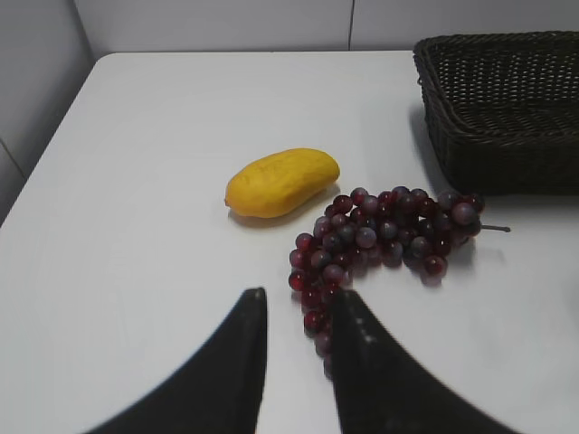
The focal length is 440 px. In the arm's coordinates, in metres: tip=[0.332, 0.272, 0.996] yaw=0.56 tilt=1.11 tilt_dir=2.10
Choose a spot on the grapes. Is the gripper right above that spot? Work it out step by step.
Grapes: at (379, 243)
Spot straight below the gripper: below the picture
Error right in the picture ~ 0.090 m
Error up in the picture ~ 0.188 m
Picture right, in the arm's axes = (cos(yaw), sin(yaw)) = (cos(0.56), sin(0.56)) = (0.847, 0.531)
Picture up, in the arm's axes = (-sin(yaw), cos(yaw)) = (-0.531, 0.847)
Move = error right * picture right + error up * picture up = 0.090 * (0.847, 0.531) + 0.188 * (-0.531, 0.847) = (-0.024, 0.207) m
New position = tip + move = (0.332, 0.272) + (-0.024, 0.207) = (0.308, 0.479) m
Length of the move = sqrt((-0.024)**2 + 0.207**2) = 0.208 m
Lined up (within 0.02 m)? 0.208 >= 0.02, so no
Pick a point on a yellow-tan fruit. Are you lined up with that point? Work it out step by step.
Yellow-tan fruit: at (281, 183)
Spot straight below the gripper: below the picture
Error right in the picture ~ 0.000 m
Error up in the picture ~ 0.242 m
Picture right, in the arm's axes = (cos(yaw), sin(yaw)) = (cos(0.56), sin(0.56)) = (0.847, 0.531)
Picture up, in the arm's axes = (-sin(yaw), cos(yaw)) = (-0.531, 0.847)
Move = error right * picture right + error up * picture up = 0.000 * (0.847, 0.531) + 0.242 * (-0.531, 0.847) = (-0.129, 0.205) m
New position = tip + move = (0.332, 0.272) + (-0.129, 0.205) = (0.203, 0.477) m
Length of the move = sqrt((-0.129)**2 + 0.205**2) = 0.242 m
Lined up (within 0.02 m)? 0.242 >= 0.02, so no
